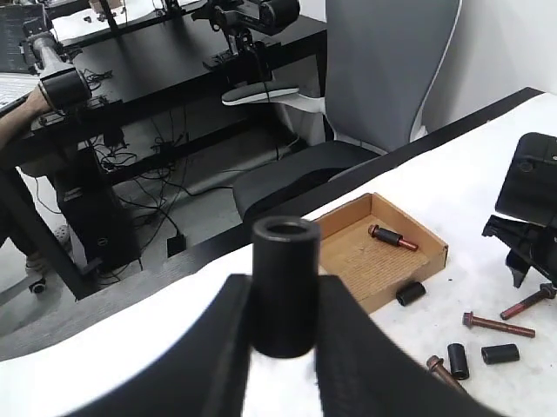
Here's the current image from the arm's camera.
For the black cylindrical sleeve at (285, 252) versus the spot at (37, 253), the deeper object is the spot at (37, 253).
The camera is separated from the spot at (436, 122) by 121.9 cm.
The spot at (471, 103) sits 107.8 cm from the camera.
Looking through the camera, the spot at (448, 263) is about 57.9 cm away.
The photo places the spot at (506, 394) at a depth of 43.5 cm.
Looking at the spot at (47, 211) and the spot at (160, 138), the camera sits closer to the spot at (47, 211).
